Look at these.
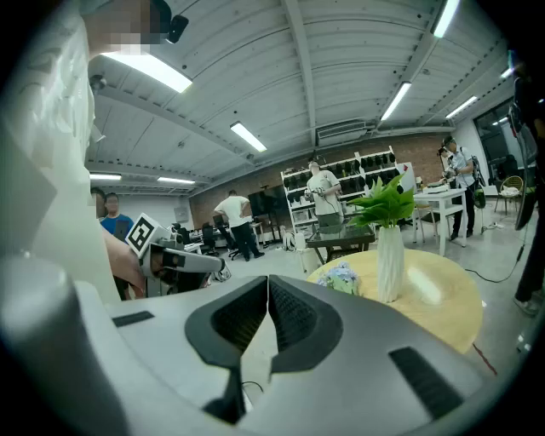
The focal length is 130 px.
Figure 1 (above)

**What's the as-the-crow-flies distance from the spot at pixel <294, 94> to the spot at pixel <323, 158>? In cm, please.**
184 centimeters

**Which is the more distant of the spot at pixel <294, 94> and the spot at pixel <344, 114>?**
the spot at pixel <344, 114>

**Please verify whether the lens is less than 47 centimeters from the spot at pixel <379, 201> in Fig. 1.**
yes

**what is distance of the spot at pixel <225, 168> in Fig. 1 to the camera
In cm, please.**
414 centimeters

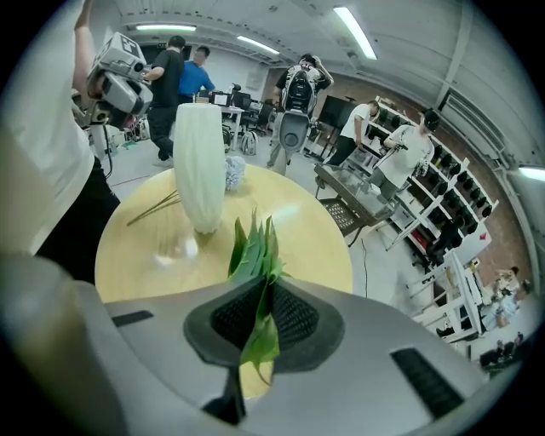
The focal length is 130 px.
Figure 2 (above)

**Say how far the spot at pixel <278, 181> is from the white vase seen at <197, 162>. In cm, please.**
35 centimeters

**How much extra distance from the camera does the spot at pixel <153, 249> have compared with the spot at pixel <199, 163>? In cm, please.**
6 centimeters

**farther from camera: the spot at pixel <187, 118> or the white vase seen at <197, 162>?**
the white vase seen at <197, 162>

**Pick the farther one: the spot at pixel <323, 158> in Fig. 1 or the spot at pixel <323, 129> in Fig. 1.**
the spot at pixel <323, 158> in Fig. 1

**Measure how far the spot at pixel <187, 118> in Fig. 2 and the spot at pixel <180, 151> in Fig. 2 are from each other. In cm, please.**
4 centimeters

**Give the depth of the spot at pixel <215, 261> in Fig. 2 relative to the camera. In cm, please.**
21 centimeters

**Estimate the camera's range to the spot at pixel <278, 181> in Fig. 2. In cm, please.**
45 centimeters

